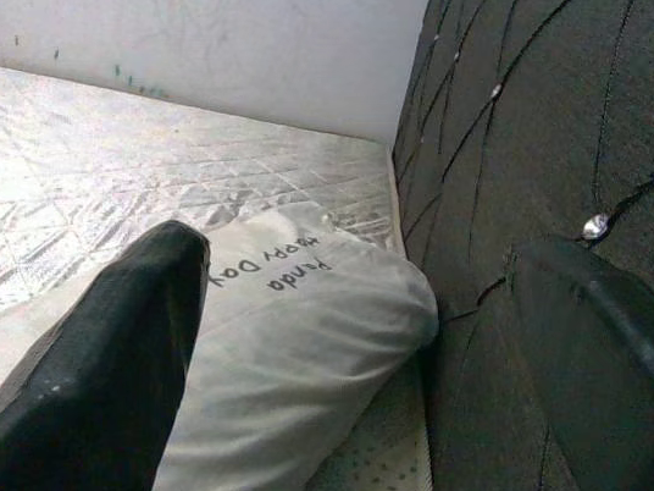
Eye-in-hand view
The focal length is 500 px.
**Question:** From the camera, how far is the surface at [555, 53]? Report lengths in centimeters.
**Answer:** 41.3

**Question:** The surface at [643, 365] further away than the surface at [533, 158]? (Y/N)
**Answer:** N

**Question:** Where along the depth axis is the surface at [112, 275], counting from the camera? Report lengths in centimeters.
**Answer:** 7.3

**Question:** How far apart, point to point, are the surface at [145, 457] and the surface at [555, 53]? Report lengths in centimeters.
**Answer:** 44.7

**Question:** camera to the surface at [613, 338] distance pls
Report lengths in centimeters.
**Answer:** 7.0

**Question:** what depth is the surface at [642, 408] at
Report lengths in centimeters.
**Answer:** 6.5

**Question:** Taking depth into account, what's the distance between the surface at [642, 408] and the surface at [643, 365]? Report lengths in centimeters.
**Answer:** 0.5

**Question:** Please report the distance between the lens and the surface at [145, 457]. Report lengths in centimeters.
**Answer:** 7.4

